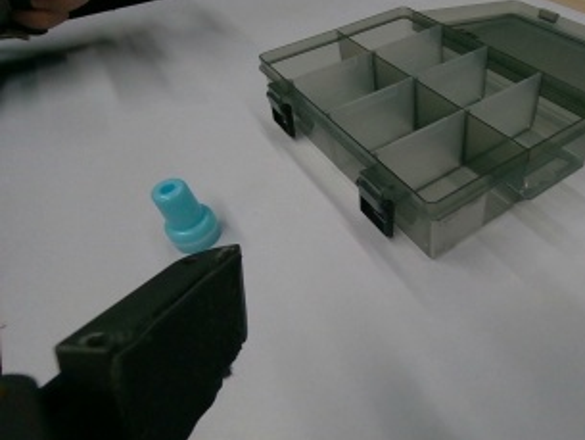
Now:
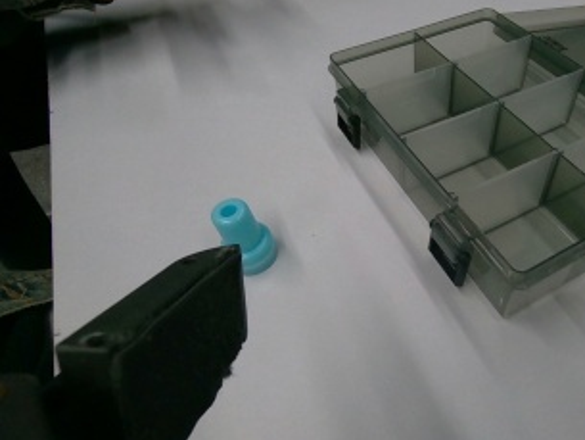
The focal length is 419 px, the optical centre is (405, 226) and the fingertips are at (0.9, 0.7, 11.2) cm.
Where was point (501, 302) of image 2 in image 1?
[427, 244]
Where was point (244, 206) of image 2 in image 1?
[183, 184]
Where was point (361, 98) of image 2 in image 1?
[290, 88]
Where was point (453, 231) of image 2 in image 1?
[376, 183]
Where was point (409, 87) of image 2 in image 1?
[334, 75]
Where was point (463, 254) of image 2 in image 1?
[386, 202]
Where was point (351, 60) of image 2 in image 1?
[282, 59]
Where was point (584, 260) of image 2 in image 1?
[492, 196]
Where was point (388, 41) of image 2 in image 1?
[312, 40]
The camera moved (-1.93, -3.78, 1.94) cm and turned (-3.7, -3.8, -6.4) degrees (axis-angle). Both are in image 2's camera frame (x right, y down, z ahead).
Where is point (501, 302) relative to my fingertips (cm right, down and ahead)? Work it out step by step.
Same point in image 1: (427, 244)
Lens distortion: small
Without the rotation = (427, 244) rotated by (3.7, 3.8, 6.4) degrees = (454, 221)
Disparity in y = 221 - 302 = -81 px
Pixels from centre = 221 - 226 = -5 px
Depth = (focal length * move down - pixels from centre * move ahead) / disparity = (419 * (-3.78) - (-5) * 1.94) / (-81) = (-1583.82 - (-9.7)) / (-81) = -1574.12 / (-81) = 19.4 cm
Right of the camera = (x - centre x) * depth / focal length = (501 - 405) * 19.4 / 419 = 4.4 cm
Down from the camera = (y - centre y) * depth / focal length = (302 - 226) * 19.4 / 419 = 3.5 cm
From the fingertips = (right, down, depth) - fingertips = (4.4, 3.5, 19.4) - (0.9, 0.7, 11.2) = (3.5, 2.8, 8.2) cm
Between the fingers? no
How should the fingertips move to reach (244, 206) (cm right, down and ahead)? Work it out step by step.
Same point in image 1: (183, 184)
Lens distortion: small
Without the rotation = (183, 184) rotated by (3.7, 3.8, 6.4) degrees = (223, 136)
Disparity in y = 136 - 206 = -70 px
Pixels from centre = 136 - 226 = -90 px
Depth = (focal length * move down - pixels from centre * move ahead) / disparity = (419 * (-3.78) - (-90) * 1.94) / (-70) = (-1583.82 - (-174.6)) / (-70) = -1409.22 / (-70) = 20.1 cm
Right of the camera = (x - centre x) * depth / focal length = (244 - 405) * 20.1 / 419 = -7.7 cm
Down from the camera = (y - centre y) * depth / focal length = (206 - 226) * 20.1 / 419 = -1.0 cm
From the fingertips = (right, down, depth) - fingertips = (-7.7, -1.0, 20.1) - (0.9, 0.7, 11.2) = (-8.6, -1.7, 8.9) cm
Between the fingers? no
